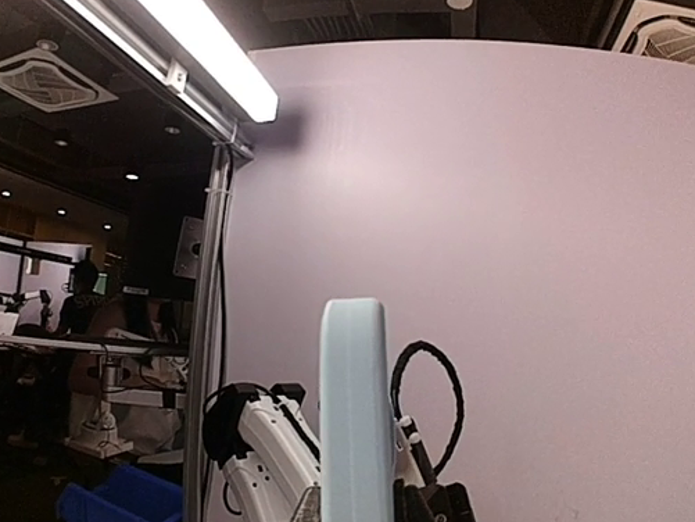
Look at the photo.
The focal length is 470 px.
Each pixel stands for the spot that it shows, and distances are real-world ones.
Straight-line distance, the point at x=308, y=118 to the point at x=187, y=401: 19.3 in.
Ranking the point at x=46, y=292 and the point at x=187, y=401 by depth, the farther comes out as the point at x=46, y=292.
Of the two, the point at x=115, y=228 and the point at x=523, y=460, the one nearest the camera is the point at x=523, y=460.
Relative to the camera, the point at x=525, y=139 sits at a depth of 26.1 in.
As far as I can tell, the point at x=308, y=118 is 29.3 in from the camera.
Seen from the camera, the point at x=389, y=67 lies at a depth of 28.7 in.
